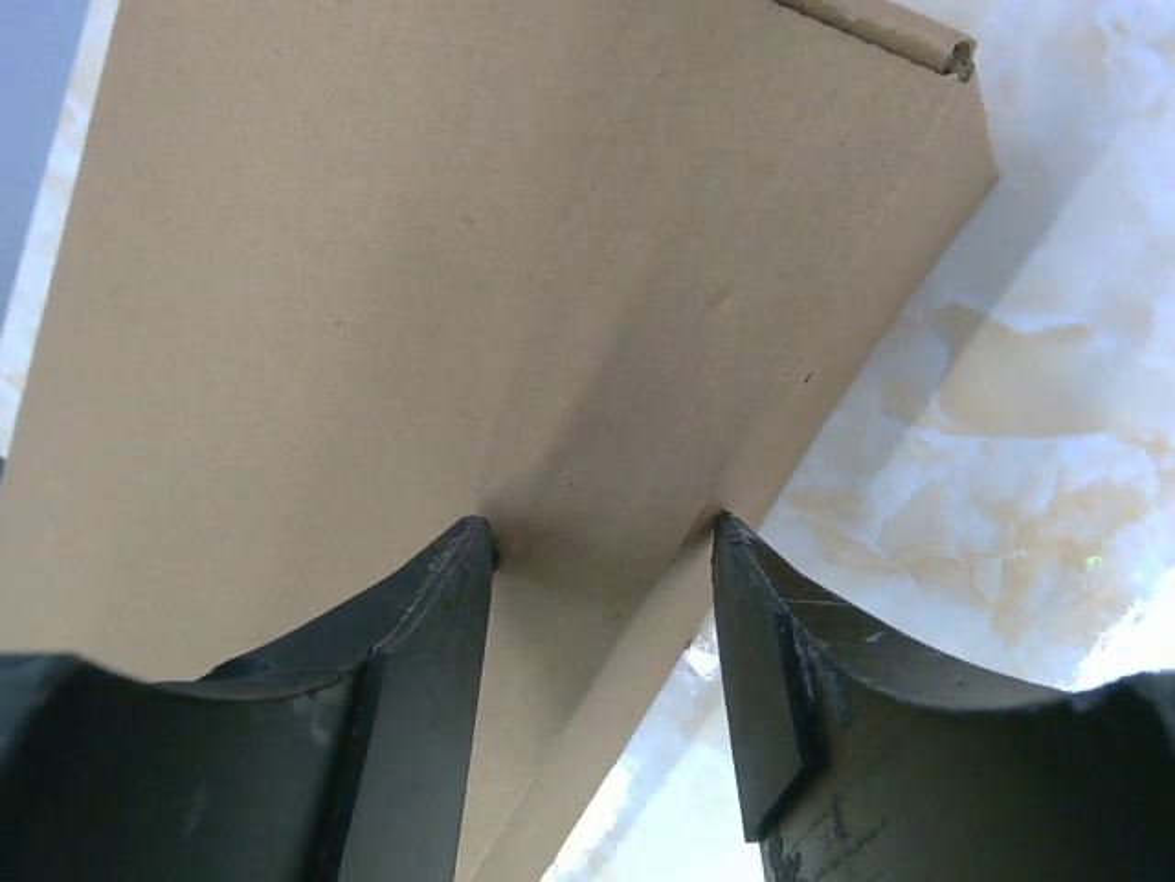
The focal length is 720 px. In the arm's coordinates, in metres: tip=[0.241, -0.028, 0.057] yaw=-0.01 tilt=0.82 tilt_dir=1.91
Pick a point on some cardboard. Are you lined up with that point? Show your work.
Cardboard: pixel (548, 267)
Where the gripper would land if it went straight down: (601, 534)
Gap right in the image ≈ -0.008 m
Gap up in the image ≈ 0.054 m
Image right, in the arm's axes = (cos(yaw), sin(yaw)) = (cos(-0.01), sin(-0.01)) = (1.000, -0.010)
Image up, in the arm's axes = (-sin(yaw), cos(yaw)) = (0.010, 1.000)
Move = gap right * image right + gap up * image up = -0.008 * (1.000, -0.010) + 0.054 * (0.010, 1.000) = (-0.007, 0.054) m
Target = tip + move = (0.241, -0.028) + (-0.007, 0.054) = (0.234, 0.026) m
Length of the move = sqrt((-0.007)^2 + 0.054^2) = 0.054 m
Lined up (within 0.02 m)? 0.054 >= 0.02, so no
